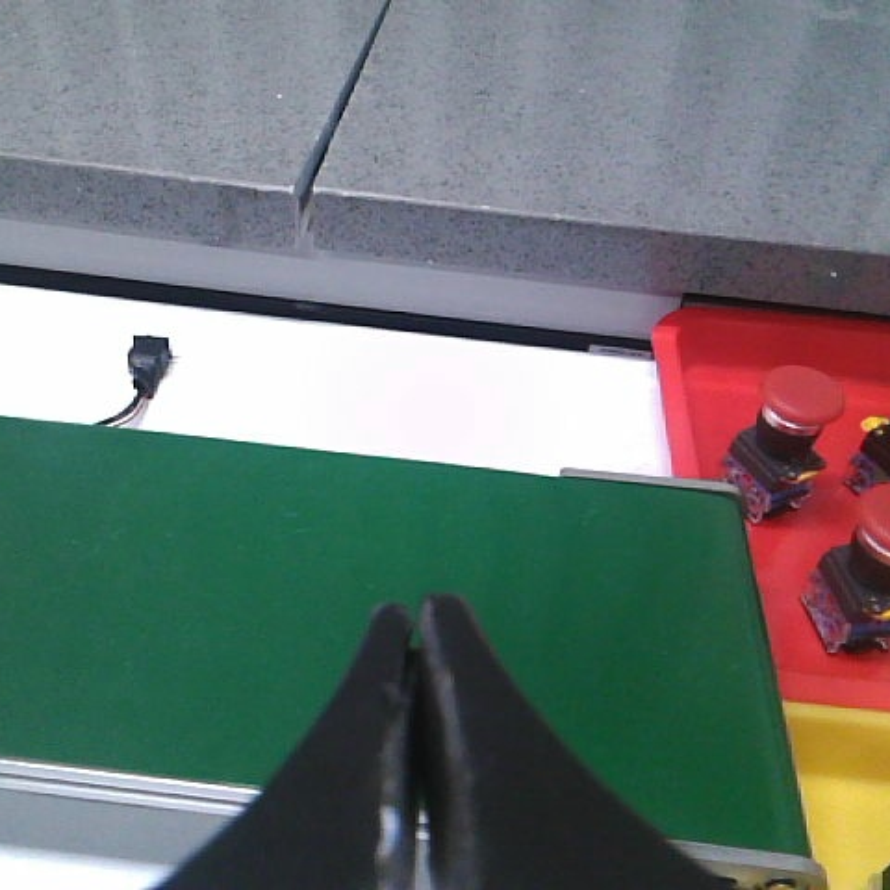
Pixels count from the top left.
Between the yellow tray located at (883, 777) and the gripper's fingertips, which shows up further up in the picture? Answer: the gripper's fingertips
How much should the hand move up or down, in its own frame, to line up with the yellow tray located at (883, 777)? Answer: 19.0 cm down
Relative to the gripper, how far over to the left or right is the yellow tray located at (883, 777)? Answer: 18.4 cm right
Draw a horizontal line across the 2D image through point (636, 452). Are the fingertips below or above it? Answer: below
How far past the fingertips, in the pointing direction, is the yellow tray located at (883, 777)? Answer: roughly 19.8 cm
